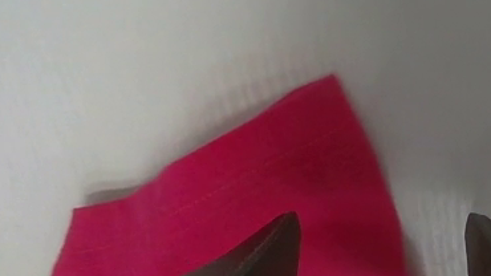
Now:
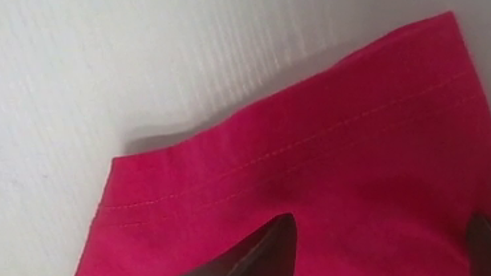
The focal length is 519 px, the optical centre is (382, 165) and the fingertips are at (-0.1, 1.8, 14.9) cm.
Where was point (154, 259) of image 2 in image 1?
out of view
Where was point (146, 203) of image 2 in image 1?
[99, 248]
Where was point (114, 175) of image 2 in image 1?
[74, 224]
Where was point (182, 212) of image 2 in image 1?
[128, 255]
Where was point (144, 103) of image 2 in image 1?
[101, 160]
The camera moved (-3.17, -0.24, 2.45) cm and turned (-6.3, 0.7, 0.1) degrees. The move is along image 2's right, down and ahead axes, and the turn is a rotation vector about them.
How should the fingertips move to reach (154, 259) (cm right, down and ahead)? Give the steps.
In image 1: out of view, so can't triangulate
Depth ≈ 18.2 cm
Right of the camera = (x - centre x) * depth / focal length = (154 - 382) * 18.2 / 519 = -8.0 cm
Down from the camera = (y - centre y) * depth / focal length = (259 - 165) * 18.2 / 519 = 3.3 cm
Offset = (right, down, depth) - fingertips = (-8.0, 3.3, 18.2) - (-0.1, 1.8, 14.9) = (-7.9, 1.5, 3.3) cm
Would the fingertips close on that exact spot? no
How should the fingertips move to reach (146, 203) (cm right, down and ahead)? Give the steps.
In image 1: (99, 248)
Lens distortion: small
Without the rotation = (99, 248) rotated by (6.3, -0.7, -0.1) degrees = (94, 191)
Disparity in x = 94 - 146 = -52 px
Pixels from centre = 94 - 382 = -288 px
Depth = (focal length * move right - pixels from centre * move ahead) / disparity = (519 * (-3.17) - (-288) * 2.45) / (-52) = (-1645.23 - (-705.6)) / (-52) = -939.63 / (-52) = 18.1 cm
Right of the camera = (x - centre x) * depth / focal length = (146 - 382) * 18.1 / 519 = -8.2 cm
Down from the camera = (y - centre y) * depth / focal length = (203 - 165) * 18.1 / 519 = 1.3 cm
Offset = (right, down, depth) - fingertips = (-8.2, 1.3, 18.1) - (-0.1, 1.8, 14.9) = (-8.1, -0.5, 3.2) cm
Would the fingertips close on that exact spot? no
